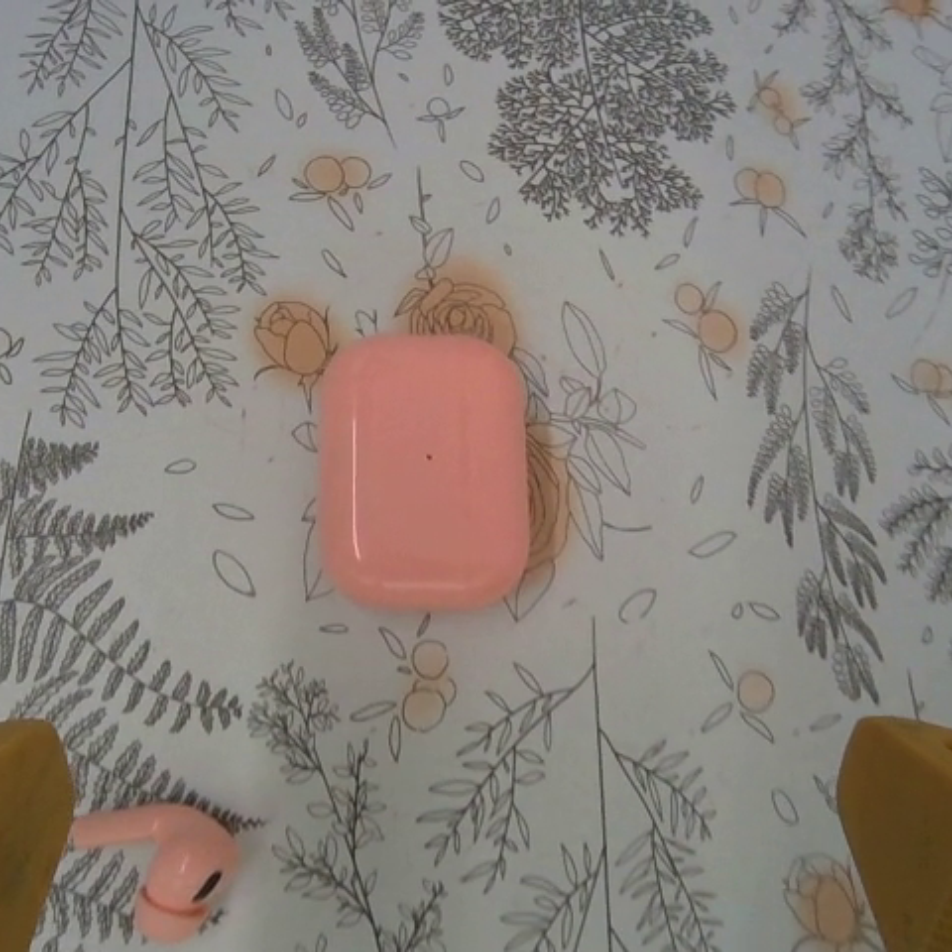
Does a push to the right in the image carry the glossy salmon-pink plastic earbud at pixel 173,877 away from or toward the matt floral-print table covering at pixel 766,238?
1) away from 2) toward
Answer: 2
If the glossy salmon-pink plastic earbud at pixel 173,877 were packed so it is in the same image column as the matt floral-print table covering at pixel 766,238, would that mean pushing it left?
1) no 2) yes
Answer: 1
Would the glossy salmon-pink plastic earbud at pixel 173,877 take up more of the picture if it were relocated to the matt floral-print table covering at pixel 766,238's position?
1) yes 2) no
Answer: 2
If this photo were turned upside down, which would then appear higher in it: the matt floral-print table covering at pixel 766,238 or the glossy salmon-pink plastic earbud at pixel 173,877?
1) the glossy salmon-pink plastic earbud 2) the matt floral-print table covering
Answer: 1
